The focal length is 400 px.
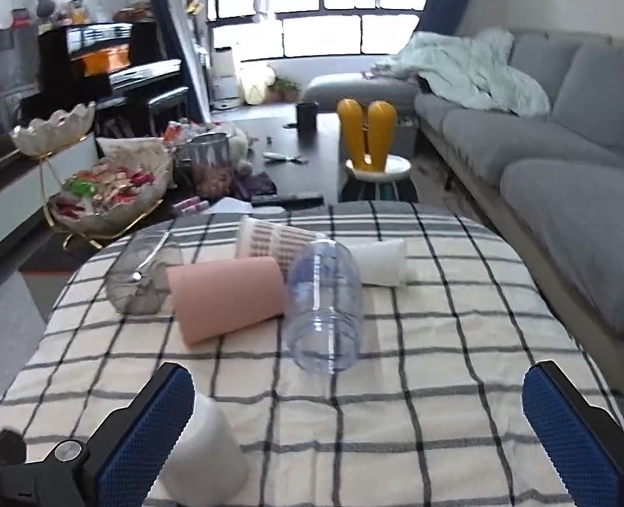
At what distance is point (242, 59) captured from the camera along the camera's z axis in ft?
14.316

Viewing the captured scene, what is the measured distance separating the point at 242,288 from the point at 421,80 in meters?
2.314

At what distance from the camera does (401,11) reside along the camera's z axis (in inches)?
154.20

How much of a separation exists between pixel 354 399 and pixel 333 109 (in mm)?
2354

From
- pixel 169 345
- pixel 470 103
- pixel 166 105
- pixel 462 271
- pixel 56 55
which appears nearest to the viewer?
pixel 169 345

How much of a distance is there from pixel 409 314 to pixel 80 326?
366mm

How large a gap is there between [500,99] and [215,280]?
1.940m

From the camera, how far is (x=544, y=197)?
85.7 centimetres

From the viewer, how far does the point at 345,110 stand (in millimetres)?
1357

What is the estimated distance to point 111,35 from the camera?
240.5cm

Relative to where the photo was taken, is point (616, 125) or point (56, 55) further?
point (56, 55)

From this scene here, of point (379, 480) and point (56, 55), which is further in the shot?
point (56, 55)

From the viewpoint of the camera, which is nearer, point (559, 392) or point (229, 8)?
point (559, 392)

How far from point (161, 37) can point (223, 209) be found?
3.112 m

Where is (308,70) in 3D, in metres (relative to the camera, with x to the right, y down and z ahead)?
(-0.080, -2.188, 4.424)

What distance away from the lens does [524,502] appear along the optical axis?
0.657 ft

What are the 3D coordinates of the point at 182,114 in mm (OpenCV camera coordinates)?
(-1136, -1180, 3150)

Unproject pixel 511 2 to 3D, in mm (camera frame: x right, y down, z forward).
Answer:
(1612, -2142, 2559)

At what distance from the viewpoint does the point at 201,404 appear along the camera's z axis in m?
0.233

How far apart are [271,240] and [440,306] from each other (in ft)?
0.621

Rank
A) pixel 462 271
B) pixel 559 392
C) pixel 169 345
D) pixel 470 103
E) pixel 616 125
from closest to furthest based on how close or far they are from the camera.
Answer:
pixel 559 392 → pixel 169 345 → pixel 462 271 → pixel 616 125 → pixel 470 103

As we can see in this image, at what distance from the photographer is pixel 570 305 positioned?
0.759m

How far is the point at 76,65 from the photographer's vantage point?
199.3cm
